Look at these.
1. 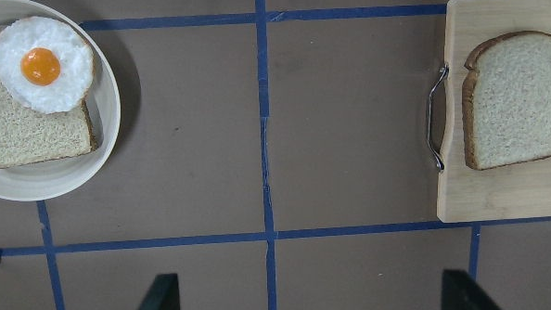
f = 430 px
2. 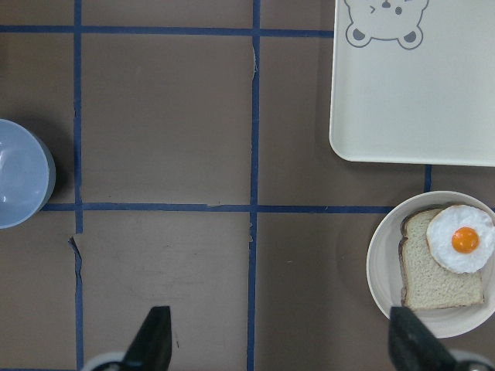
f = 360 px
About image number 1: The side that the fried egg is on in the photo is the left.
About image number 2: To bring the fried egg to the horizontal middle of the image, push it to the left.
